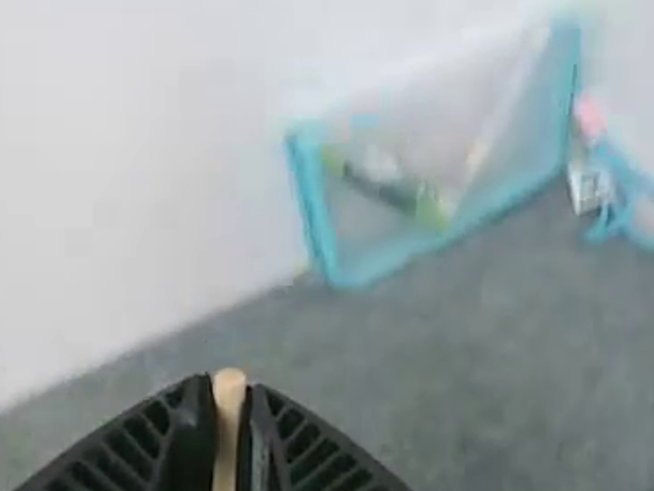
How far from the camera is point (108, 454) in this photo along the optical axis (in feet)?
0.347

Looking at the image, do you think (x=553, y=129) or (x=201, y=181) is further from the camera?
(x=553, y=129)

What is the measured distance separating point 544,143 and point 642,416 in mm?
252

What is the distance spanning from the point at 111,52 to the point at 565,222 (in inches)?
14.30

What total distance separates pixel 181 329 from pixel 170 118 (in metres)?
0.158

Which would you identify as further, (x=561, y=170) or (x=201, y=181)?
(x=561, y=170)

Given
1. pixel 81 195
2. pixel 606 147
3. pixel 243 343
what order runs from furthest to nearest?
pixel 606 147, pixel 243 343, pixel 81 195

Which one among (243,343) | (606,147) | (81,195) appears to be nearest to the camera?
(81,195)

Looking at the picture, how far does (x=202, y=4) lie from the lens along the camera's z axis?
45.2cm

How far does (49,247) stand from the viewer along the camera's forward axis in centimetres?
48.6

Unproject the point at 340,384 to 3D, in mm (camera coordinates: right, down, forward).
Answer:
(9, 91, 525)

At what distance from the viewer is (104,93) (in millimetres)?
450

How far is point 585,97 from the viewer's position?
647mm

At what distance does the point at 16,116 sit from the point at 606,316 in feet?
1.299

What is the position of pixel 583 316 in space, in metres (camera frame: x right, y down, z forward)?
(0.173, 0.049, 0.557)

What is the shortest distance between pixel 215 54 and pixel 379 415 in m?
0.243

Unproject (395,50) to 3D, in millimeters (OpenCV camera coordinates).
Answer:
(46, -131, 547)

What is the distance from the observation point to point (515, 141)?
0.646 metres

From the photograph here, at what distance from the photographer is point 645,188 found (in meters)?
0.622

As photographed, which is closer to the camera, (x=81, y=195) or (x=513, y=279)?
(x=81, y=195)

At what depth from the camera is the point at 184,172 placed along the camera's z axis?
1.675 ft

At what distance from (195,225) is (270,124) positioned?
0.277 ft

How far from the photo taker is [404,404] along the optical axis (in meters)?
0.511
